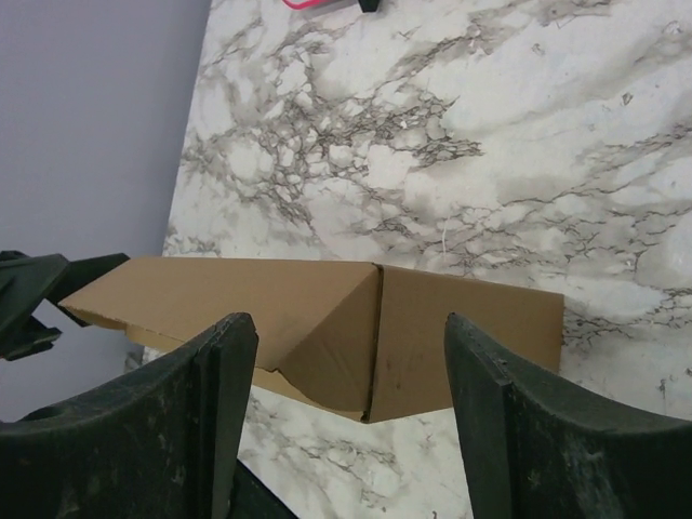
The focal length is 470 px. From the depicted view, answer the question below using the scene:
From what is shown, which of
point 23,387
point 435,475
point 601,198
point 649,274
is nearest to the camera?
point 649,274

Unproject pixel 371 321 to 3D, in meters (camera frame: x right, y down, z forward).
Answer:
(0.010, 0.024, 0.179)

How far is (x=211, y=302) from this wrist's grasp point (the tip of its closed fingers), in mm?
93

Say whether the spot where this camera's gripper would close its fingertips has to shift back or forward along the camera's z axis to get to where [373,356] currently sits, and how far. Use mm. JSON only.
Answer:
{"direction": "forward", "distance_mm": 29}

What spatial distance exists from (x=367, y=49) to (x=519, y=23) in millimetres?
165

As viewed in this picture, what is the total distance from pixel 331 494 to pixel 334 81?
416mm

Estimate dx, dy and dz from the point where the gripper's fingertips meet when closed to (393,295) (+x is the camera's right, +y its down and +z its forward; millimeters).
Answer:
(18, -5, 36)

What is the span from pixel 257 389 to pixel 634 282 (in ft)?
1.328

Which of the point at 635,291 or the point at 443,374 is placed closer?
the point at 443,374

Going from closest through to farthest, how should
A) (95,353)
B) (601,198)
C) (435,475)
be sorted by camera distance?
(601,198) < (435,475) < (95,353)

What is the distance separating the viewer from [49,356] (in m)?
0.747

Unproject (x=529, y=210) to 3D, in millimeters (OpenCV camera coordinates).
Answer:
(131, -35, 329)

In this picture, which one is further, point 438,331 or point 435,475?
point 435,475

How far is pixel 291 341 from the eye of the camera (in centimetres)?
16.1

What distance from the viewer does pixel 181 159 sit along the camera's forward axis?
2.475 feet

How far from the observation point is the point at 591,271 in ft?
0.963

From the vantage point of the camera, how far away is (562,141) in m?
0.316

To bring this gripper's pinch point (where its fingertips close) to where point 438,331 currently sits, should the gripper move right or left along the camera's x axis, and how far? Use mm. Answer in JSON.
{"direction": "right", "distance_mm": 40}

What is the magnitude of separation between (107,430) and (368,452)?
0.381 meters

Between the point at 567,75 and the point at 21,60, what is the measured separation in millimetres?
696

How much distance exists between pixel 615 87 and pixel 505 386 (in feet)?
0.950

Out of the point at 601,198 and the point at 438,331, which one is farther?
the point at 601,198

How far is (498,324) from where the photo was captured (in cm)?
24.5

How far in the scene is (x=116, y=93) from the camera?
0.732m

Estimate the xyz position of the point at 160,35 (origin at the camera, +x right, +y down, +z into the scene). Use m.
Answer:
(-0.294, -0.357, 0.756)

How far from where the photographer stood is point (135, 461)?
2.86 inches

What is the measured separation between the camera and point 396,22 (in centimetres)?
44.4
